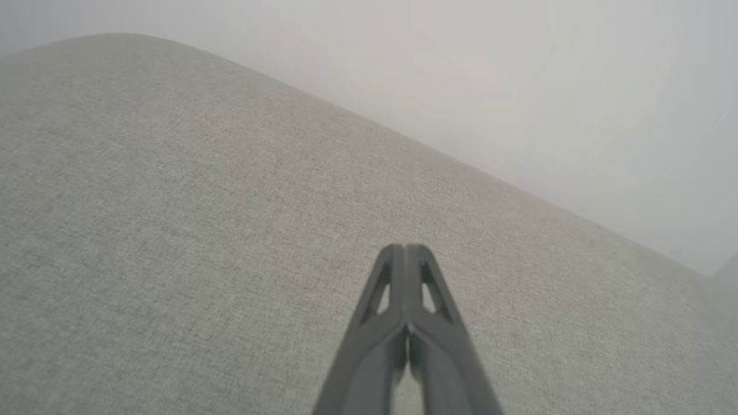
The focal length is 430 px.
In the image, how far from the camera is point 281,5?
2.024ft

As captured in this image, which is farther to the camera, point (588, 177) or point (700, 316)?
point (588, 177)

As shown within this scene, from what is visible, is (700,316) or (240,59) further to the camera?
(240,59)

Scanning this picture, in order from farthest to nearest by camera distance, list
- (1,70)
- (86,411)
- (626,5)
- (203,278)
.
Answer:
(626,5)
(1,70)
(203,278)
(86,411)

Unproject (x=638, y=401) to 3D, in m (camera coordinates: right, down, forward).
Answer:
(0.183, 0.132, 0.266)

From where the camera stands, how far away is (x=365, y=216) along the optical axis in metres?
0.325

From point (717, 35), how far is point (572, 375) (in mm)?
562

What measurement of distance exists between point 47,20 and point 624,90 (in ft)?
2.851

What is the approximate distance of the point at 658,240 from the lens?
27.90 inches

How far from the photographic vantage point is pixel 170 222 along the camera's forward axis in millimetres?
261

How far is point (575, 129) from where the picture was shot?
63.7 cm

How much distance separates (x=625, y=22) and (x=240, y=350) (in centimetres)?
62.2

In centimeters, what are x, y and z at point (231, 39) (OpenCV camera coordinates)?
(-19.9, -24.6, 65.1)

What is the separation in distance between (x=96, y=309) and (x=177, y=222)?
68mm

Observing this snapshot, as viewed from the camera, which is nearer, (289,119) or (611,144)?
(289,119)

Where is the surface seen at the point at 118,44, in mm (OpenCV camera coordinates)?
(-254, -165, 457)

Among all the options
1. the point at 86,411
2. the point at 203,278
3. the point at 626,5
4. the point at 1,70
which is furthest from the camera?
the point at 626,5

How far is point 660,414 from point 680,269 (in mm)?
285

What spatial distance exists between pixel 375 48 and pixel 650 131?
1.444ft

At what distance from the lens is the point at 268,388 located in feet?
0.674

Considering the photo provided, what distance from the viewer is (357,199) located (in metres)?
0.338

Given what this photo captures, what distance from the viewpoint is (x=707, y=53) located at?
0.549m

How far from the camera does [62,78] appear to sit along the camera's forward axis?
363 mm
